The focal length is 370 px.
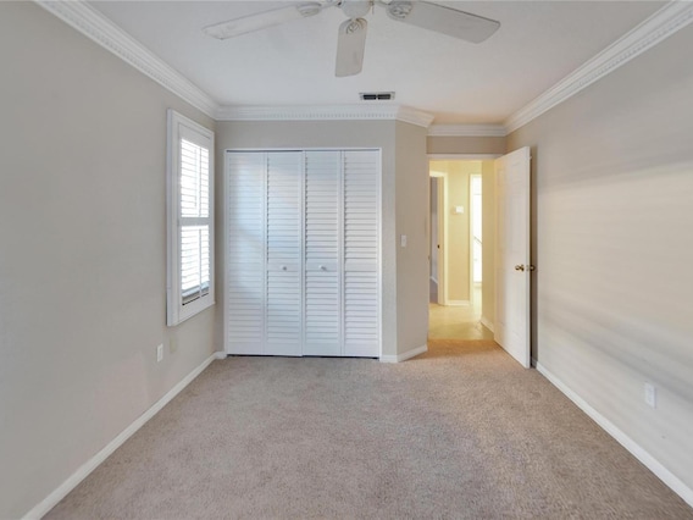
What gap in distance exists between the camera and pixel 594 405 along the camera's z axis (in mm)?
2471

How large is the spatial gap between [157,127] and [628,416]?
11.5 feet

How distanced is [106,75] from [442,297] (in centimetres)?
531

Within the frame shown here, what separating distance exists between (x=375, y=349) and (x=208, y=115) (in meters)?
2.67

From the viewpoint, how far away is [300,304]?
3.64 m

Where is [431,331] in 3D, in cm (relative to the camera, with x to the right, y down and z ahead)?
(107, 89, 468)

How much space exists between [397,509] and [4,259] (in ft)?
6.57

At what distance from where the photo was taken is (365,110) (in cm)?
343

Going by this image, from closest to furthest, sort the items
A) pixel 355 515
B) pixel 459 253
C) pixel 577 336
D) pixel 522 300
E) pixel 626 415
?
pixel 355 515 → pixel 626 415 → pixel 577 336 → pixel 522 300 → pixel 459 253

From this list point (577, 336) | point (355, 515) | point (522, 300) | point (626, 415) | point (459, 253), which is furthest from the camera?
point (459, 253)

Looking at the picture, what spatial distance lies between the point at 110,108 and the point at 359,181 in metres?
2.01

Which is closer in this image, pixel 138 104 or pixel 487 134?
pixel 138 104

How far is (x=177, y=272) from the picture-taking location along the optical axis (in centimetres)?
286

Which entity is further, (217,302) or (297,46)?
(217,302)

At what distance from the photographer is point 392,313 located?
3568 mm

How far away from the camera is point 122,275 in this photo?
230cm

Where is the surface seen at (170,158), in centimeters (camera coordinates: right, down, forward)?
(-128, -74, 276)

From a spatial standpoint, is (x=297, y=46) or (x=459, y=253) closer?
(x=297, y=46)

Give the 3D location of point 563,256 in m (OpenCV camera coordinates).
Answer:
(1.69, -0.02, 2.88)

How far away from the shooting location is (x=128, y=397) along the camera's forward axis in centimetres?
236

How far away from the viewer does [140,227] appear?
2486 millimetres

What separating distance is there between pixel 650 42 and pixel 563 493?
238 cm

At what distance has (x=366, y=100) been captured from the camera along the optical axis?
10.7 feet
